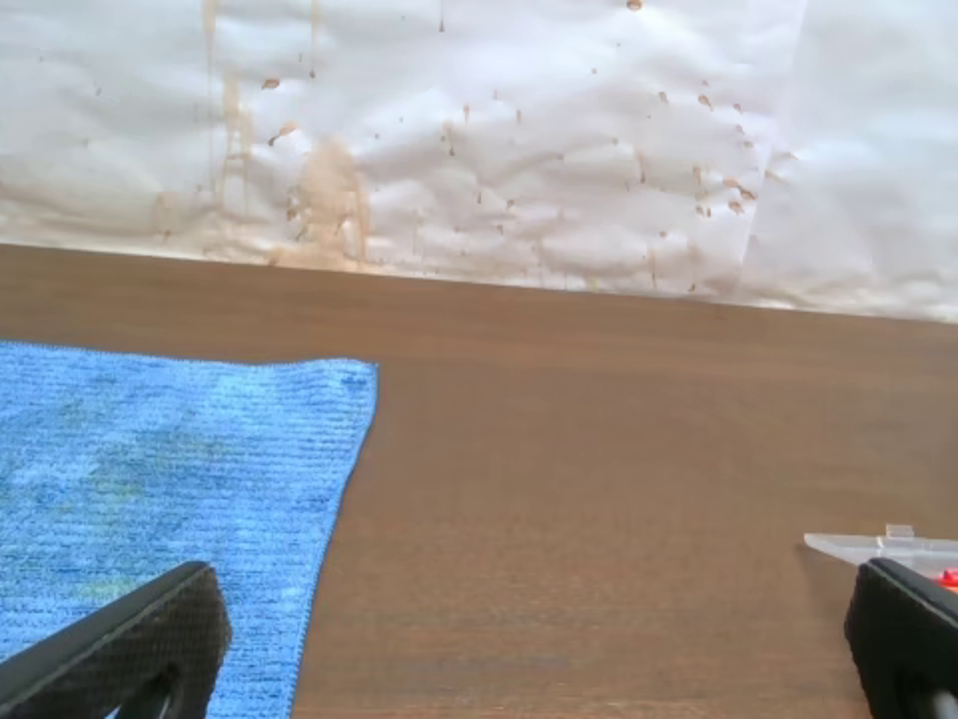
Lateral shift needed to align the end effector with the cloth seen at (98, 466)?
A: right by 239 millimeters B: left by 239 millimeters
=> B
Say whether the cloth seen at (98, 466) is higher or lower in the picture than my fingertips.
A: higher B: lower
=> A
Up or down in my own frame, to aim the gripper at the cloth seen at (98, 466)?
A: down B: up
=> A
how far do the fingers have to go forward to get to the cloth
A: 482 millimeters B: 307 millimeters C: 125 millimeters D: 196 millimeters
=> D
